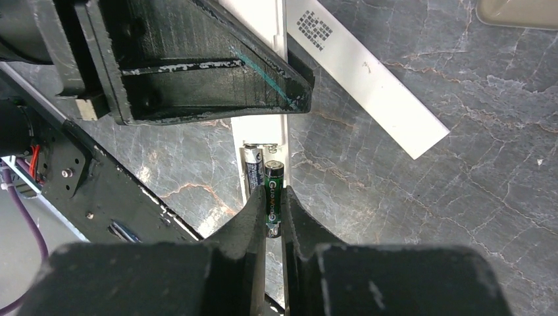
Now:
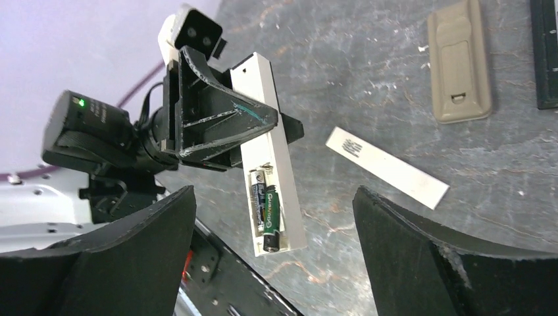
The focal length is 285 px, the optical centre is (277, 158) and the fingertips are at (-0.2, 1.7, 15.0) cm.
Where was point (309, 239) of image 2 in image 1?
[226, 161]
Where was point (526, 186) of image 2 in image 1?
[550, 154]
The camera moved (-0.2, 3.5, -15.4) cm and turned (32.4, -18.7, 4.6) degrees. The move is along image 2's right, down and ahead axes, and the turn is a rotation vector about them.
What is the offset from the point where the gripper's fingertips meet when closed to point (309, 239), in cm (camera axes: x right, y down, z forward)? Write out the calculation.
In image 1: (226, 161)
Lens distortion: small
With the camera's turn undone = (226, 161) rotated by (-32.4, 18.7, -4.6) degrees = (330, 345)
Shift in y = 345 - 239 = 106 px
Pixels from centre = 345 - 158 = 187 px
Depth = (focal length · move down - pixels from centre · move ahead) / shift = (285 · 3.5 - 187 · (-15.4)) / 106 = (997.5 - (-2879.8)) / 106 = 3877.3 / 106 = 36.6 cm
Right of the camera = (x - centre x) · depth / focal length = (309 - 277) · 36.6 / 285 = 4.1 cm
Down from the camera = (y - centre y) · depth / focal length = (239 - 158) · 36.6 / 285 = 10.4 cm
Offset = (right, down, depth) - fingertips = (4.1, 10.4, 36.6) - (-0.2, 1.7, 15.0) = (4.3, 8.7, 21.6) cm
Is that point where the fingertips would close? no
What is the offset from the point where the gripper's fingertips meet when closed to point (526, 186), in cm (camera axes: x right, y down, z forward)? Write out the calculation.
In image 1: (550, 154)
Lens distortion: small
With the camera's turn undone = (550, 154) rotated by (-32.4, 18.7, -4.6) degrees = (936, 342)
Shift in x = 936 - 526 = 410 px
Pixels from centre = 936 - 277 = 659 px
Depth = (focal length · move right - pixels from centre · move ahead) / shift = (285 · (-0.2) - 659 · (-15.4)) / 410 = (-57 - (-10148.6)) / 410 = 10091.6 / 410 = 24.6 cm
Right of the camera ≈ 21.7 cm
Down from the camera ≈ 2.4 cm
Offset = (right, down, depth) - fingertips = (21.7, 2.4, 24.6) - (-0.2, 1.7, 15.0) = (21.9, 0.7, 9.6) cm
Is that point where the fingertips would close? no
